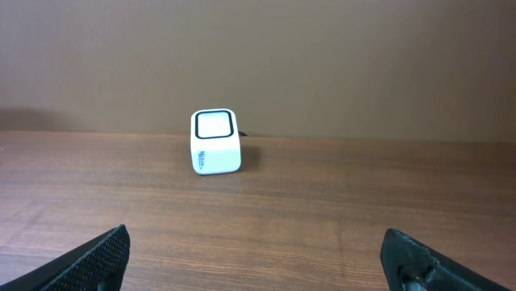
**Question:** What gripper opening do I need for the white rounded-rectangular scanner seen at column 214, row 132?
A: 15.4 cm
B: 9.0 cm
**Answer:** B

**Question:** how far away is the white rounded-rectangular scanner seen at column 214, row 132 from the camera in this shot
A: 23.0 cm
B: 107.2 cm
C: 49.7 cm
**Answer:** C

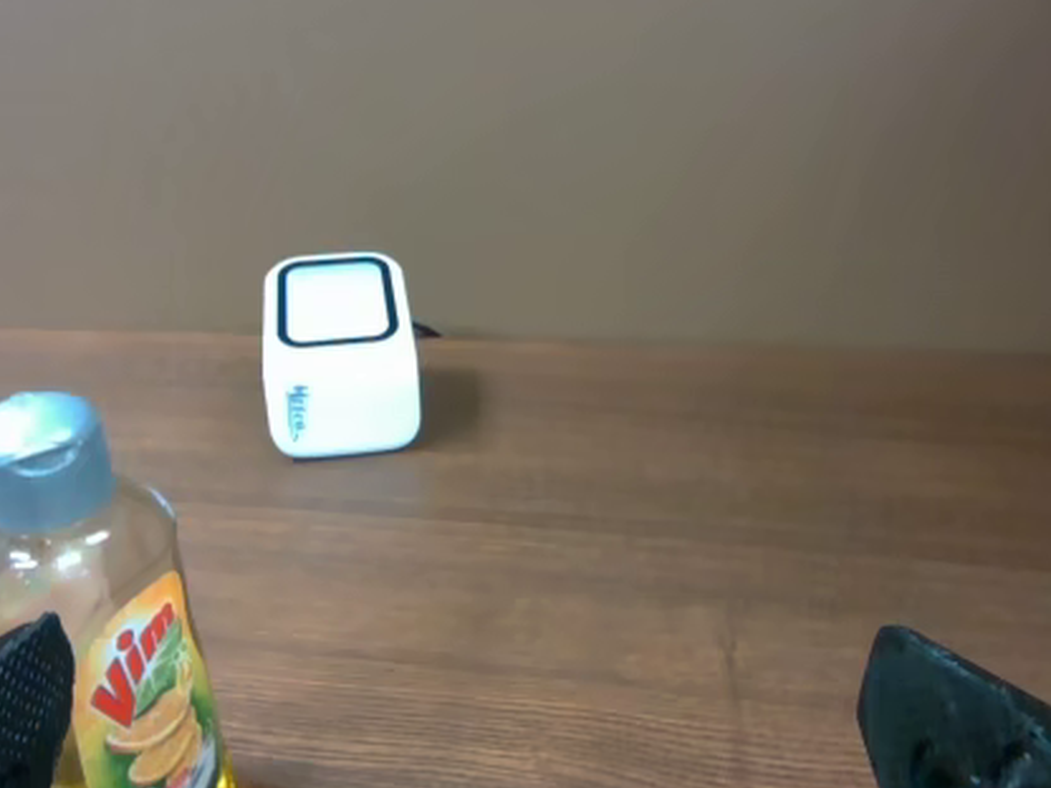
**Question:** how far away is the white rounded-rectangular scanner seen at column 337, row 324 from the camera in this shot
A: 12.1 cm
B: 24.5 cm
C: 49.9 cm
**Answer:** C

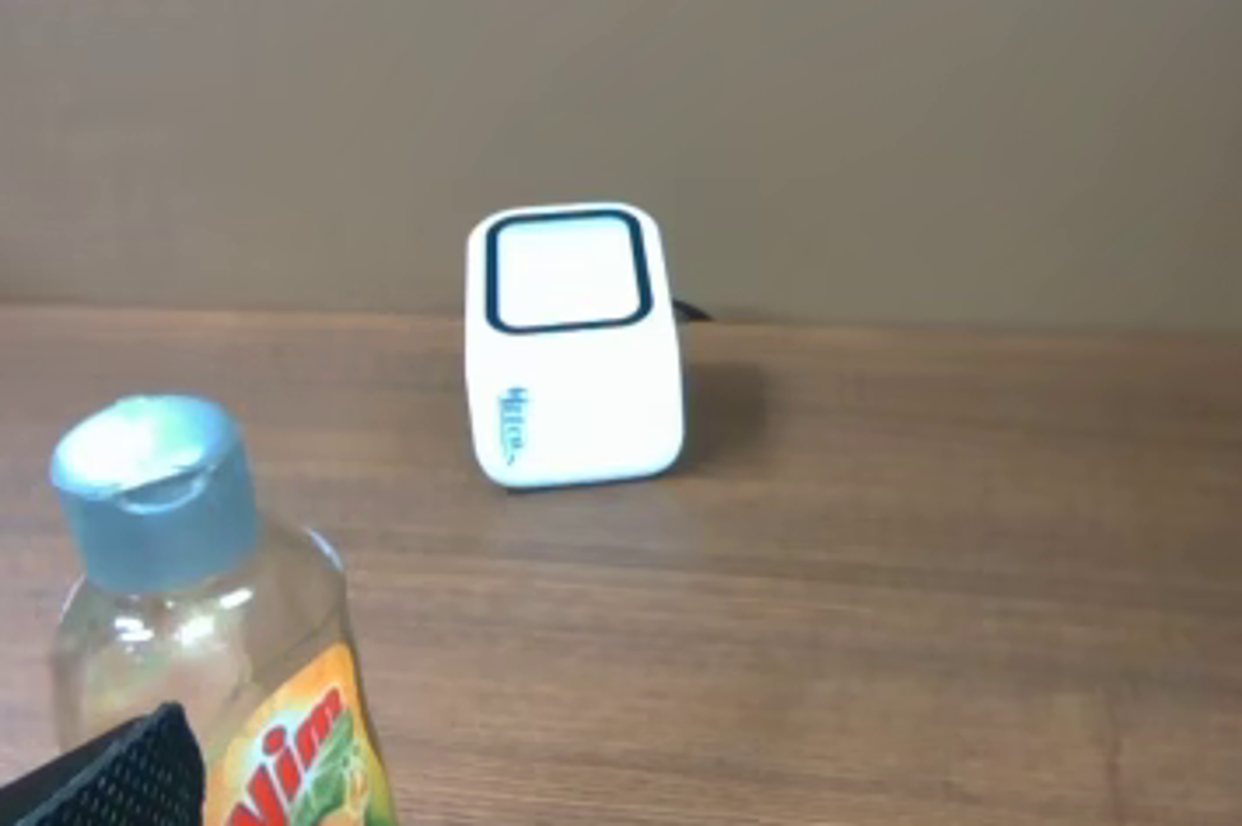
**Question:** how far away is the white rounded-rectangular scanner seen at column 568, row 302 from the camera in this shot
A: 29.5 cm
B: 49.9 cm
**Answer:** B

